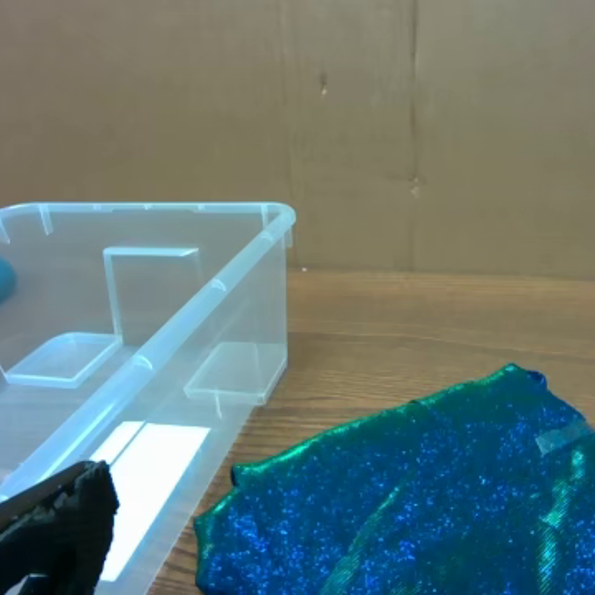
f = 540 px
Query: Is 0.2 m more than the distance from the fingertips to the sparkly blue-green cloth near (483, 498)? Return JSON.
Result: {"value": false}
